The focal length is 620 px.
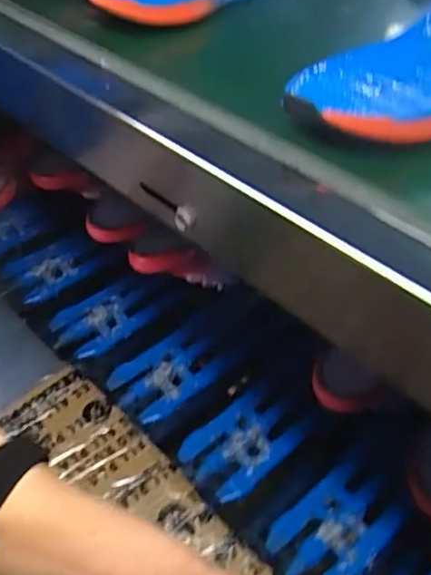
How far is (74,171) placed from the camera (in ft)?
3.01

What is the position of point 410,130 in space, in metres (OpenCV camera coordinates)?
(0.122, -0.099, 0.389)

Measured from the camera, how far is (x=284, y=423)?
28.52 inches

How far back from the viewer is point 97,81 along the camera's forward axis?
49.1 centimetres

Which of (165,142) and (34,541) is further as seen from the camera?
(165,142)

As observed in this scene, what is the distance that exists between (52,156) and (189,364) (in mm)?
392

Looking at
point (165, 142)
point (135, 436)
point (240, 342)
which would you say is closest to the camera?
point (165, 142)

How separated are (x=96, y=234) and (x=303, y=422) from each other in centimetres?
37.2

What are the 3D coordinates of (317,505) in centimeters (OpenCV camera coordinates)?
(10.9, 23.5, 66.0)

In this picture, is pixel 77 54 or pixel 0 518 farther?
pixel 77 54

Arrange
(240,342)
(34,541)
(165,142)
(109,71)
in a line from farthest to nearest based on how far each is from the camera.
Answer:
1. (240,342)
2. (109,71)
3. (165,142)
4. (34,541)

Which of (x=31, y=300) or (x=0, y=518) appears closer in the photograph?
(x=0, y=518)

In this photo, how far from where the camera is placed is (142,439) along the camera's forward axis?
680 millimetres

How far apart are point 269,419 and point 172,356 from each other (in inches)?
5.96

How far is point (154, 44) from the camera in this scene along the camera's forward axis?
1.771ft

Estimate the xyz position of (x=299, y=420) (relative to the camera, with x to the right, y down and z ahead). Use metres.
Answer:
(0.098, 0.155, 0.716)

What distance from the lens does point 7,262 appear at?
3.048ft

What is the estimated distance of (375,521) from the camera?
2.130ft

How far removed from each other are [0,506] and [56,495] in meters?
0.03

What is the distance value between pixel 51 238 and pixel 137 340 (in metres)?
0.27

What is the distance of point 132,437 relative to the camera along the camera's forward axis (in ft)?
2.23

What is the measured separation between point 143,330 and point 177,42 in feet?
1.36

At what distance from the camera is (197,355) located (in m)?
0.81
